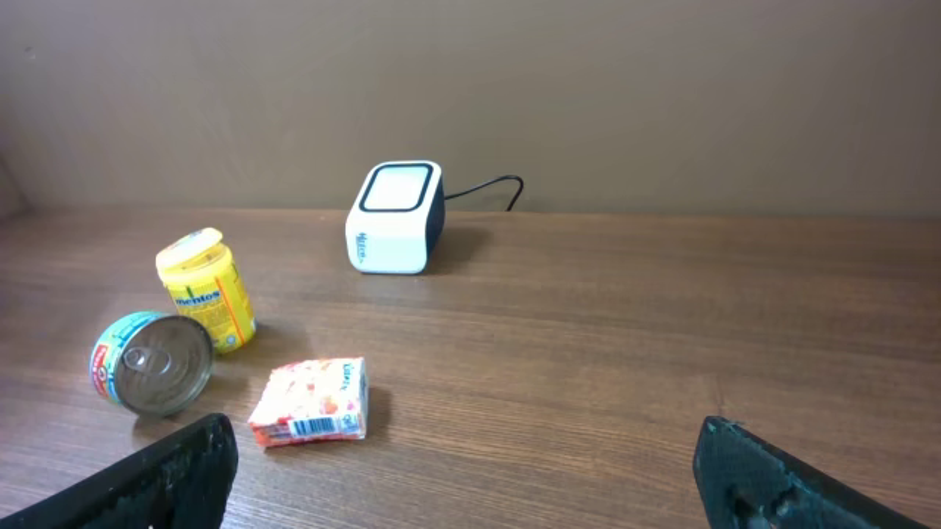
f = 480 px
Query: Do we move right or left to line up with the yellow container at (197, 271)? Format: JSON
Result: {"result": "left"}
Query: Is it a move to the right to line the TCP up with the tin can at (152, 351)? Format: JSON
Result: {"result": false}
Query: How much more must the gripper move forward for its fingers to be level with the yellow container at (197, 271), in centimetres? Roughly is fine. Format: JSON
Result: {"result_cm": 27}
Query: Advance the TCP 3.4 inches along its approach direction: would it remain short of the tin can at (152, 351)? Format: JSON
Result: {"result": true}
